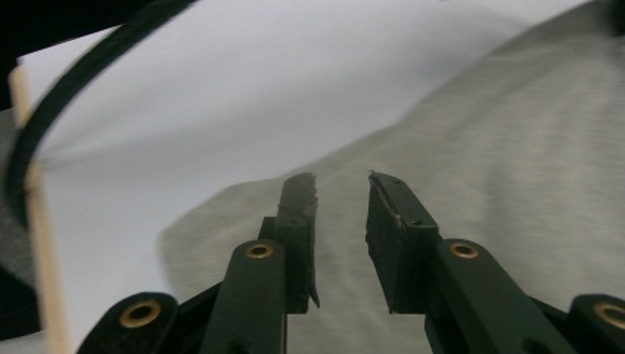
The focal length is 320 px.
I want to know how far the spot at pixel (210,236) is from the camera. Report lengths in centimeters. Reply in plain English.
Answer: The spot at pixel (210,236) appears at a camera distance of 17.1 cm.
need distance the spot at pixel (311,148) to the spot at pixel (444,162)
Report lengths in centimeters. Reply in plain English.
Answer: The vector from the spot at pixel (311,148) to the spot at pixel (444,162) has a length of 8.0 cm.
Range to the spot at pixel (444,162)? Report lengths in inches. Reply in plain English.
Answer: Along the camera's viewing axis, the spot at pixel (444,162) is 7.4 in out.
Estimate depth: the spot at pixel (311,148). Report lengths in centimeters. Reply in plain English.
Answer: The camera is separated from the spot at pixel (311,148) by 20.0 cm.
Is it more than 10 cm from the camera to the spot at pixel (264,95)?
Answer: Yes.
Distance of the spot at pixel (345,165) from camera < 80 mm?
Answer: No.
